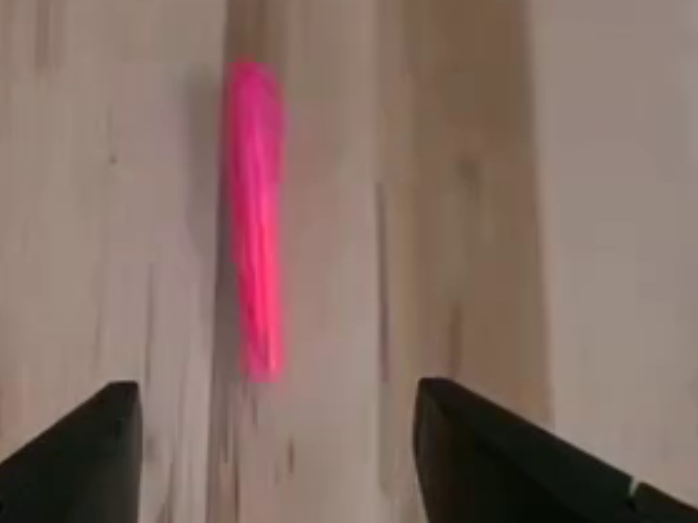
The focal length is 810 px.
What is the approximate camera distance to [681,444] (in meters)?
0.219

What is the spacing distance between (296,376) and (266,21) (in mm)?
104

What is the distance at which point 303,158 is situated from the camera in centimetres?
22.8

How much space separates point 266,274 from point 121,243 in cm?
4.2

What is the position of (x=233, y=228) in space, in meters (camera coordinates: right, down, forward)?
(-0.032, -0.009, 0.220)

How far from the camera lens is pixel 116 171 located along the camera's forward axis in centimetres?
22.3

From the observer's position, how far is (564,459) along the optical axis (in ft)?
0.277

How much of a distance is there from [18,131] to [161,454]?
0.334 ft

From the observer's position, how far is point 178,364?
0.212 meters

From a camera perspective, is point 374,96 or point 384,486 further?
point 374,96

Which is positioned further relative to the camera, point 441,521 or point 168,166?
point 168,166

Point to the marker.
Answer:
[251, 218]

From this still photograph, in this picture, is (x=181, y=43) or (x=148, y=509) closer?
(x=148, y=509)

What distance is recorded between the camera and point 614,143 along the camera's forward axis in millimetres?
237

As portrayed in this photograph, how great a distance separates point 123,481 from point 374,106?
0.164 metres

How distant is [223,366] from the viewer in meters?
0.213

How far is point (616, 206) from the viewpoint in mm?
232

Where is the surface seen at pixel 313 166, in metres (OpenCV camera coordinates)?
(-0.011, -0.027, 0.228)
